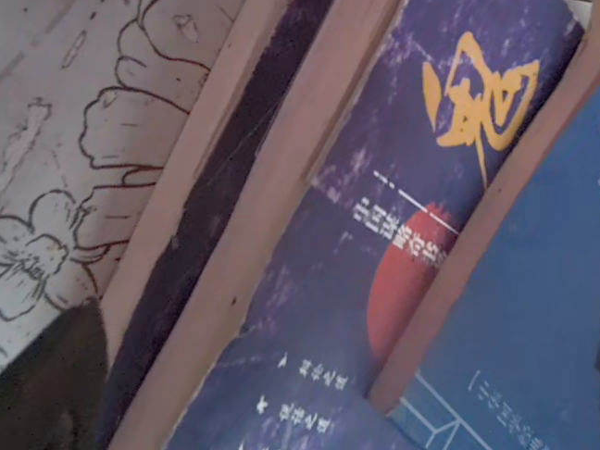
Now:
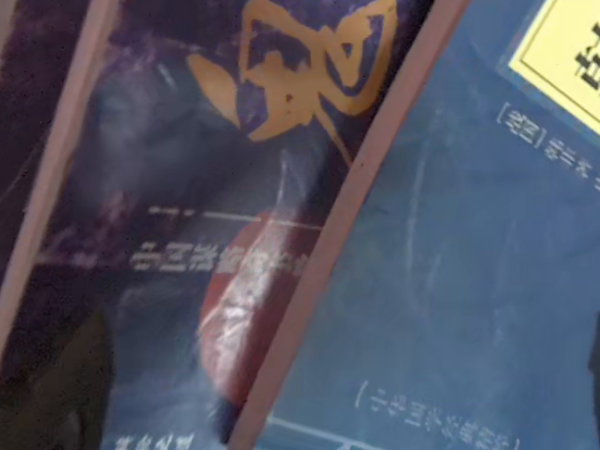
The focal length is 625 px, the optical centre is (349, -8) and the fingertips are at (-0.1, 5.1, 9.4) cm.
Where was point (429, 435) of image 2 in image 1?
[510, 437]
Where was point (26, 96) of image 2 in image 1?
[278, 64]
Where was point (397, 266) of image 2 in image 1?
[508, 281]
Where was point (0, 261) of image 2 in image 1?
[233, 191]
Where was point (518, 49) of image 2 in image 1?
out of view
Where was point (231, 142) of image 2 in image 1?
[427, 140]
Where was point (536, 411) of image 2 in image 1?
[582, 447]
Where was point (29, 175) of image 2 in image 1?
[263, 128]
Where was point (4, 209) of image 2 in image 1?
[243, 149]
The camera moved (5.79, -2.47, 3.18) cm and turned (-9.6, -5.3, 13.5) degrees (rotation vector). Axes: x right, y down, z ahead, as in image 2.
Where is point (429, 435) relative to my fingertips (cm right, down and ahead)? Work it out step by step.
Match in image 1: (510, 437)
Lens distortion: small
Without the rotation = (510, 437) rotated by (9.6, 5.3, -13.5) degrees = (638, 256)
Disparity in x = 638 - 429 = 209 px
Pixels from centre = 638 - 349 = 289 px
Depth = (focal length × move right - pixels from centre × move ahead) / disparity = (625 × 5.79 - 289 × 3.18) / 209 = (3618.75 - 919.02) / 209 = 2699.73 / 209 = 12.9 cm
Right of the camera ≈ 1.7 cm
Down from the camera ≈ 8.6 cm
Offset = (right, down, depth) - fingertips = (1.7, 8.6, 12.9) - (-0.1, 5.1, 9.4) = (1.8, 3.5, 3.5) cm
Between the fingers? no
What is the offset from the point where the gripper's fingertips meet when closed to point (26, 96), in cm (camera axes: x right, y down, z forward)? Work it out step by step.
Match in image 1: (278, 64)
Lens distortion: small
Without the rotation = (278, 64) rotated by (9.6, 5.3, -13.5) degrees = (342, -33)
Disparity in x = 342 - 26 = 316 px
Pixels from centre = 342 - 349 = -7 px
Depth = (focal length × move right - pixels from centre × move ahead) / disparity = (625 × 5.79 - (-7) × 3.18) / 316 = (3618.75 - (-22.26)) / 316 = 3641.01 / 316 = 11.5 cm
Right of the camera = (x - centre x) × depth / focal length = (26 - 349) × 11.5 / 625 = -5.9 cm
Down from the camera = (y - centre y) × depth / focal length = (96 - (-8)) × 11.5 / 625 = 1.9 cm
Offset = (right, down, depth) - fingertips = (-5.9, 1.9, 11.5) - (-0.1, 5.1, 9.4) = (-5.8, -3.2, 2.1) cm
Between the fingers? no
